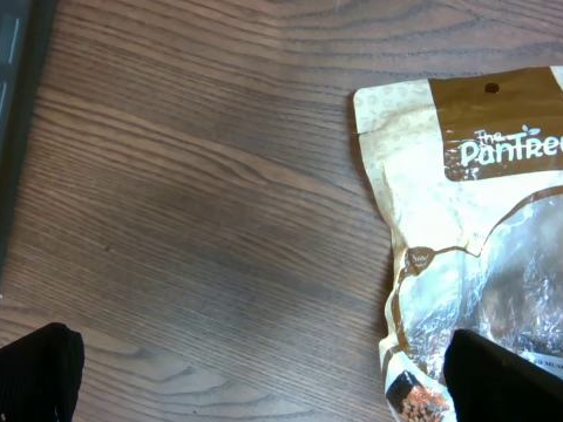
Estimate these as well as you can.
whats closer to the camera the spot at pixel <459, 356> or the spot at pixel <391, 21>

the spot at pixel <459, 356>

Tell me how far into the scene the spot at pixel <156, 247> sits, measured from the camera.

26.8cm

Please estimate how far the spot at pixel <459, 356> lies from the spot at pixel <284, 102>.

19.4cm

